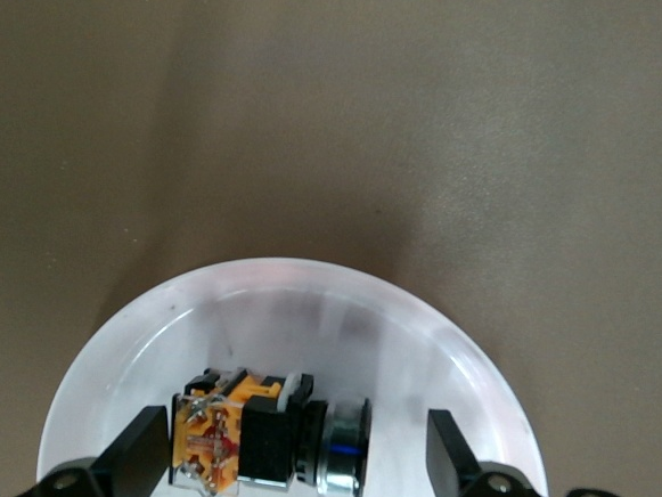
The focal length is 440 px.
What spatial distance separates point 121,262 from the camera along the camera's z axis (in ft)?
0.57

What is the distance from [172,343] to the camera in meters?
0.17

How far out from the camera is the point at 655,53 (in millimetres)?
151

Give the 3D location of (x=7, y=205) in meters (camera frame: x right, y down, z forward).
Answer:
(-0.130, -0.017, 0.175)

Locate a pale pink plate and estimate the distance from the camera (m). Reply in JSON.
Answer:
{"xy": [305, 282], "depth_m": 0.157}

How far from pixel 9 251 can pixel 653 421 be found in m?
0.26

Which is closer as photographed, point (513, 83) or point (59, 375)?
point (513, 83)

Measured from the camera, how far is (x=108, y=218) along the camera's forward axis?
172mm

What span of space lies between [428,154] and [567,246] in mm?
60

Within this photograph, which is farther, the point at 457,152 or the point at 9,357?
the point at 9,357

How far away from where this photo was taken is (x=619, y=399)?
0.526 feet

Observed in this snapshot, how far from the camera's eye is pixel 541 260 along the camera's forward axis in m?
0.16

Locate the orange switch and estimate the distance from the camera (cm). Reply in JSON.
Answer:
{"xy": [260, 440], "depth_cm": 13.7}

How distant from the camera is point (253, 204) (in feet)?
0.55

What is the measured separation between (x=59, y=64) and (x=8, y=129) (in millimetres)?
33

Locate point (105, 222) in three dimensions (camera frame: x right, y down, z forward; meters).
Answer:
(-0.088, -0.010, 0.172)

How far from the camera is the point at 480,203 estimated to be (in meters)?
0.16

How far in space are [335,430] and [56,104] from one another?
16.0cm
